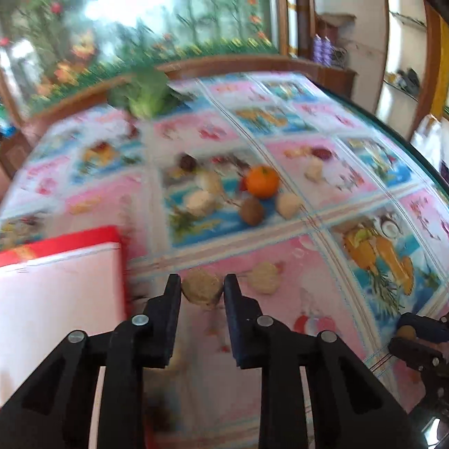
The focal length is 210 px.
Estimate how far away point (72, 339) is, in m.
0.062
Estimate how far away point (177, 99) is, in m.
0.350
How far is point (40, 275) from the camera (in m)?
0.172
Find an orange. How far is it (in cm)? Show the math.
Pixel: (263, 180)
Edge pixels: (262, 165), (262, 199)
Size in the image = 199 − 165 = 34 px
Real size ≈ 3.2 cm
Depth = focal length × real size / size in the image = 210 × 3.2 / 34 = 19.8 cm
